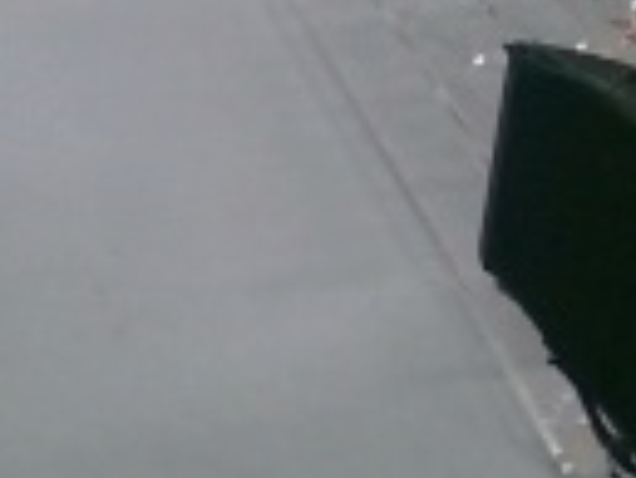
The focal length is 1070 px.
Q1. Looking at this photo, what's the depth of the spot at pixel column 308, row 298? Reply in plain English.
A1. The estimated depth of the spot at pixel column 308, row 298 from the camera is 21.9 cm.

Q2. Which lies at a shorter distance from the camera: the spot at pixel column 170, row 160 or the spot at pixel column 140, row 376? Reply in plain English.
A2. The nearer to the camera, of the spot at pixel column 170, row 160 and the spot at pixel column 140, row 376, is the spot at pixel column 140, row 376.

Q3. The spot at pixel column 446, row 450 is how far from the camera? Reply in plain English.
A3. In this image, the depth of the spot at pixel column 446, row 450 is roughly 20.8 cm.

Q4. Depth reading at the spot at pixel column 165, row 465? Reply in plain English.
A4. Relative to the camera, the spot at pixel column 165, row 465 sits at a depth of 19.1 cm.

